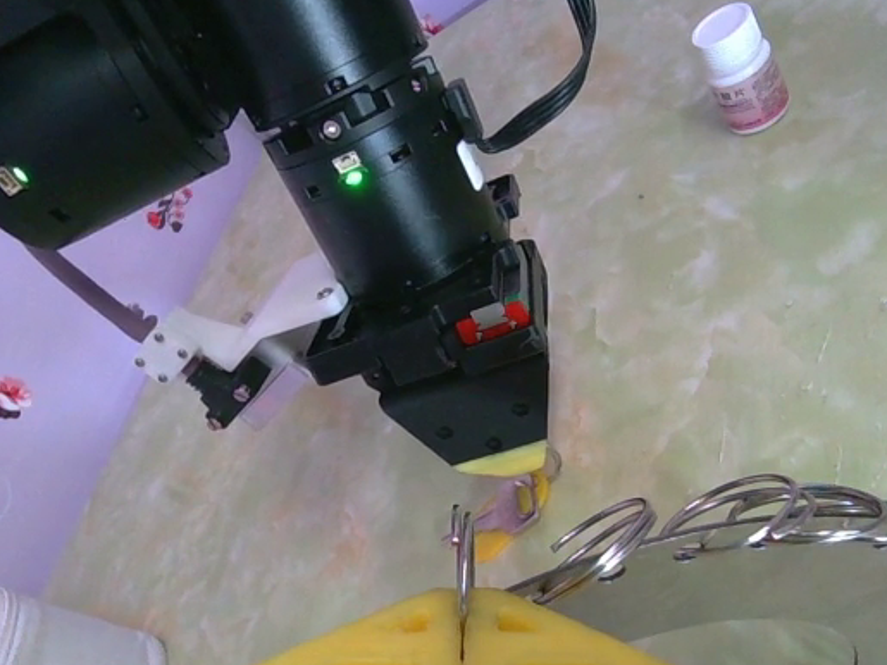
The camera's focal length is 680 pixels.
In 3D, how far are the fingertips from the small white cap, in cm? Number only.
27.3
